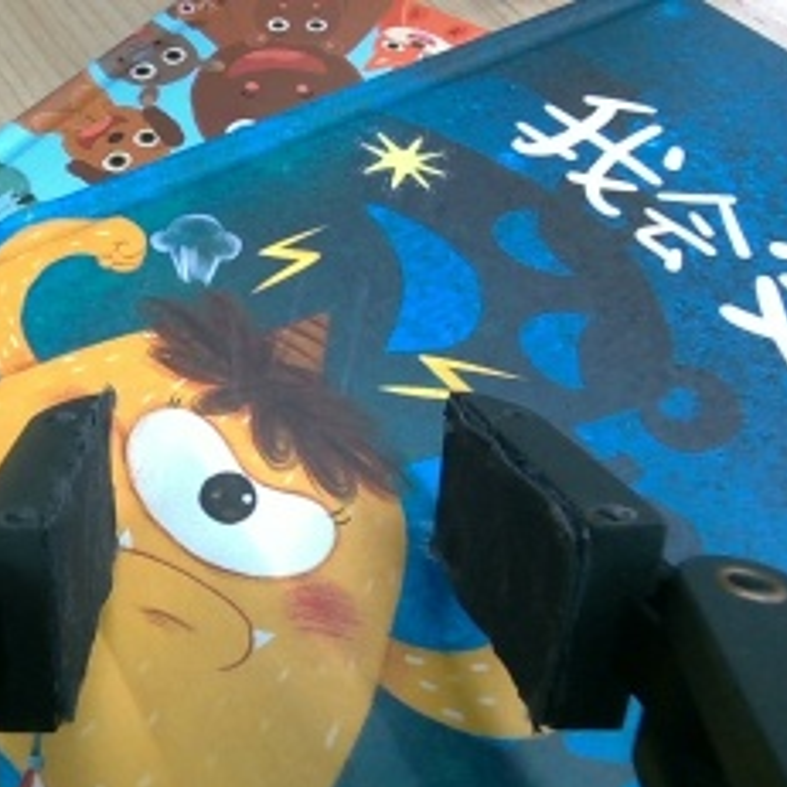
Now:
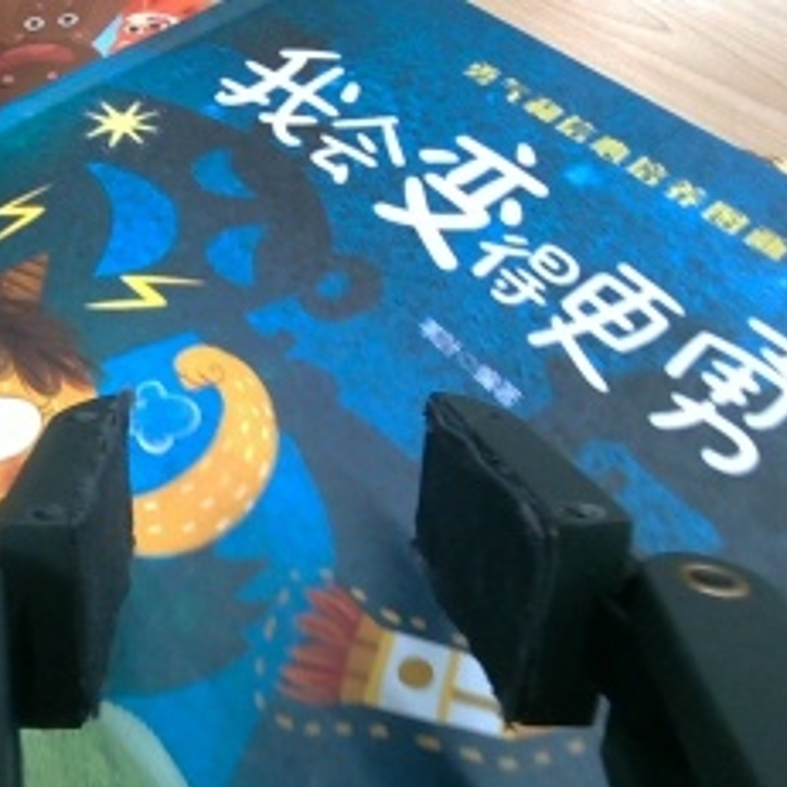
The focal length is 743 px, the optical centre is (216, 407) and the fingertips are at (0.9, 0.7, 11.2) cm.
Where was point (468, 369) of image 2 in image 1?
out of view
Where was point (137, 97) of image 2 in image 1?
[419, 131]
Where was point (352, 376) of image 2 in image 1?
[717, 528]
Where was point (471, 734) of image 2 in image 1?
out of view
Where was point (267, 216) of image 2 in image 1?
[590, 302]
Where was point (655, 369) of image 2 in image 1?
out of view
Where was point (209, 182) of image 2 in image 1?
[515, 249]
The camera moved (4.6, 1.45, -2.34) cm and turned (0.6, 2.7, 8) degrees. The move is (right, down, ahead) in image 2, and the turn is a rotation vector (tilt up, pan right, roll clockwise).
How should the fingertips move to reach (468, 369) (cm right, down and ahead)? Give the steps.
In image 1: out of view, so can't triangulate
Depth by eye ~ 13.5 cm
Right of the camera = (x - centre x) * depth / focal length = (468 - 216) * 13.5 / 743 = 4.6 cm
Down from the camera = (y - centre y) * depth / focal length = (369 - 407) * 13.5 / 743 = -0.7 cm
Offset = (right, down, depth) - fingertips = (4.6, -0.7, 13.5) - (0.9, 0.7, 11.2) = (3.7, -1.4, 2.3) cm
Between the fingers? no
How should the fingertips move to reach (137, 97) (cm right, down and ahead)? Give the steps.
In image 1: (419, 131)
Lens distortion: small
With the camera's turn undone = (419, 131) rotated by (-0.6, -2.7, -8) degrees = (342, 120)
Parallax in x = 342 - 137 = 205 px
Pixels from centre = 342 - 216 = 126 px
Depth = (focal length * move right - pixels from centre * move ahead) / parallax = (743 * 4.6 - 126 * (-2.34)) / 205 = (3417.8 - (-294.84)) / 205 = 3712.64 / 205 = 18.1 cm
Right of the camera = (x - centre x) * depth / focal length = (137 - 216) * 18.1 / 743 = -1.9 cm
Down from the camera = (y - centre y) * depth / focal length = (97 - 407) * 18.1 / 743 = -7.6 cm
Offset = (right, down, depth) - fingertips = (-1.9, -7.6, 18.1) - (0.9, 0.7, 11.2) = (-2.8, -8.3, 6.9) cm
Between the fingers? no
